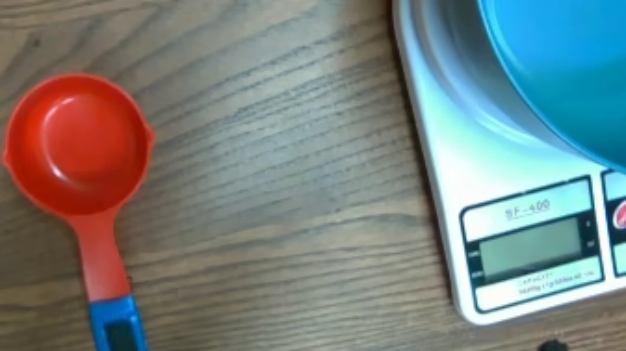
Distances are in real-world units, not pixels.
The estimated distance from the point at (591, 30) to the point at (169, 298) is 23.3 centimeters.
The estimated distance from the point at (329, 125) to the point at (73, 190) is 12.9 centimeters.
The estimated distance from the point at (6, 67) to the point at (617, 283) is 32.1 centimeters.
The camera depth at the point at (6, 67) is 27.8 centimeters.
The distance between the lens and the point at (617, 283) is 32.1 centimeters.
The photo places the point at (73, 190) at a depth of 27.5 centimeters.
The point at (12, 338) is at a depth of 28.2 centimeters.
